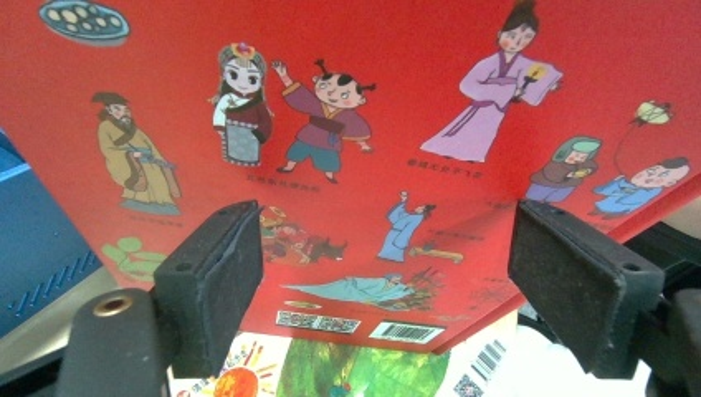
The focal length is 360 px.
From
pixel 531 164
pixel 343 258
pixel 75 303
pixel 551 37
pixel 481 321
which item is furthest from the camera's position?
pixel 75 303

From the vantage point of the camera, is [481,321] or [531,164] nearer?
[531,164]

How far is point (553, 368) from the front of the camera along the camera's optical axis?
232 millimetres

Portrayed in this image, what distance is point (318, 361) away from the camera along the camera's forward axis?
0.20m

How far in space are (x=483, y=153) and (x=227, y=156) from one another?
5.9 centimetres

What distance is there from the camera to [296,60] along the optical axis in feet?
0.25

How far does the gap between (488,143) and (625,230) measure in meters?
0.05

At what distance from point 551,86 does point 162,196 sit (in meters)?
0.10

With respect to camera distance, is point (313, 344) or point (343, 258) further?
point (313, 344)

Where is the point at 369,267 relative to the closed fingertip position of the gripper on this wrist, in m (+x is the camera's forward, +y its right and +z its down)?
(0.016, -0.003, 0.017)

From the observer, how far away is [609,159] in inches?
3.80

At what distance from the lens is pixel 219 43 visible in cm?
6.3

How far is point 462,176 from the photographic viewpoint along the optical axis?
8.6 cm

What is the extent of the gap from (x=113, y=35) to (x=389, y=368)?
0.669 ft

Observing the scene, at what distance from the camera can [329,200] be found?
9.4 cm

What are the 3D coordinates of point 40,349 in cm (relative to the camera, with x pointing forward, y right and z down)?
(18.3, -15.9, 7.7)

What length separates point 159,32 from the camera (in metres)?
0.06

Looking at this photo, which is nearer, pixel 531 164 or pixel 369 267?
pixel 531 164

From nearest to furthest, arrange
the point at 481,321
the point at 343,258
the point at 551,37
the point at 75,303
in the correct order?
the point at 551,37, the point at 343,258, the point at 481,321, the point at 75,303

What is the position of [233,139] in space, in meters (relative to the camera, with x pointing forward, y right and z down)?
(0.079, -0.026, -0.013)

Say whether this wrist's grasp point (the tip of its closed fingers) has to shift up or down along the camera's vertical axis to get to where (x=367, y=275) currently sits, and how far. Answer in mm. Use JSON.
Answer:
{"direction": "down", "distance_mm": 22}

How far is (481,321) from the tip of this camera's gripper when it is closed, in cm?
9.8

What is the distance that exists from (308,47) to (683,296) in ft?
0.26

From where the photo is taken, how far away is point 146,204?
0.10 meters

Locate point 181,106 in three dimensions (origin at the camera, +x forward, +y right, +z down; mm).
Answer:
(73, -35, -19)

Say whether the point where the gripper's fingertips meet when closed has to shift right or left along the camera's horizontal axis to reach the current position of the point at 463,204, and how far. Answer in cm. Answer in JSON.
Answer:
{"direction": "right", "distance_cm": 2.0}

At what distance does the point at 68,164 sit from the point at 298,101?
57 millimetres
